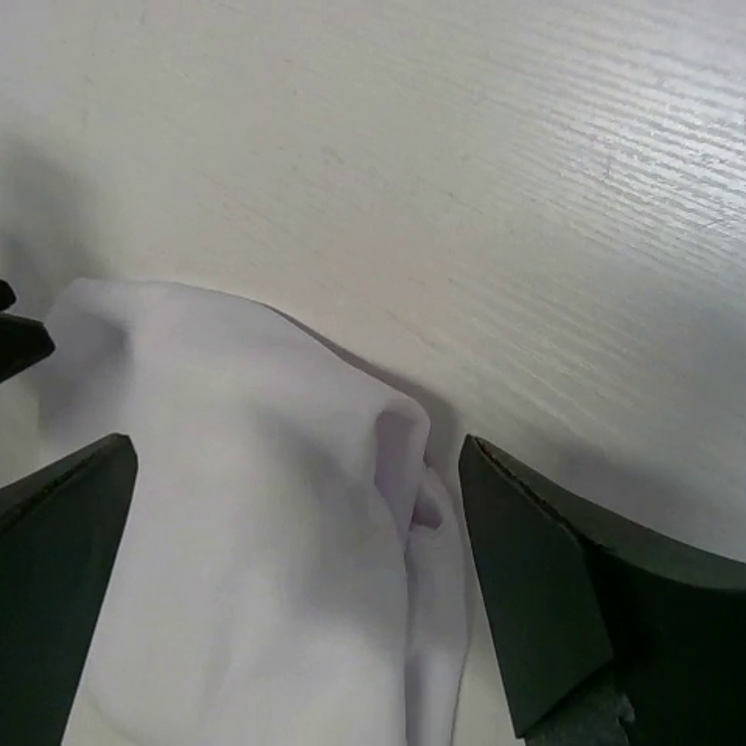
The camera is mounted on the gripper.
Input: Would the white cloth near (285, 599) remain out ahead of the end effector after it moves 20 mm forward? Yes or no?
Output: no
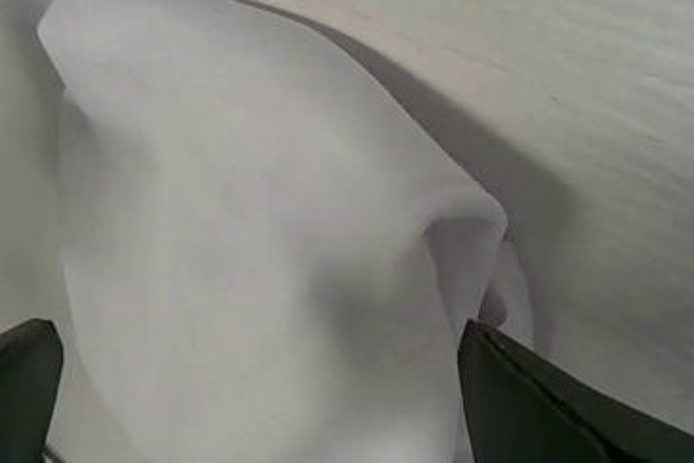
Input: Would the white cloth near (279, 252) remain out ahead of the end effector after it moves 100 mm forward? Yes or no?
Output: no
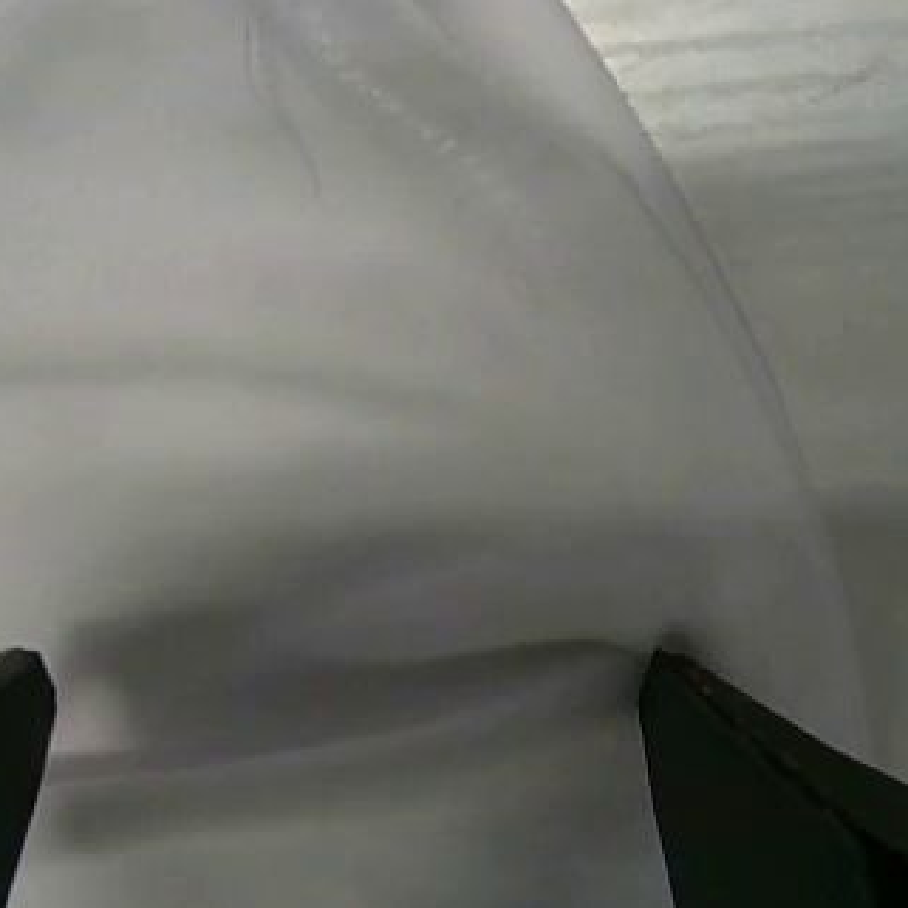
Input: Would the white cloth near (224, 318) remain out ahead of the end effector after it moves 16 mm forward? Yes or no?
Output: yes
